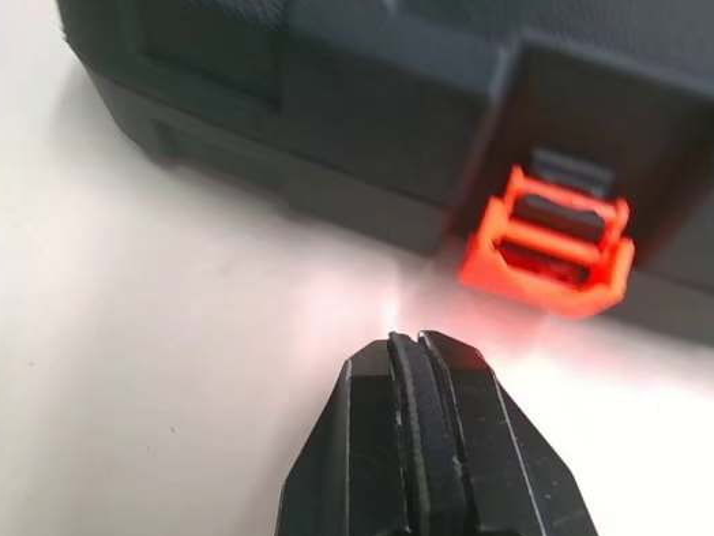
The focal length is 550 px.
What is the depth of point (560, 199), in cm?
9.6
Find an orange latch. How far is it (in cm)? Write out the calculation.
Position in the image: (604, 259)
Edge pixels: (482, 222), (628, 268)
Size in pixels = sqrt((628 - 482)^2 + (268 - 222)^2) = 153 px
Physical size: about 2.7 cm
Depth = focal length * physical size / size in pixels = 550 * 2.7 / 153 = 9.7 cm
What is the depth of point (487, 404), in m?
0.070
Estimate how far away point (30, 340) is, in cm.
11.0
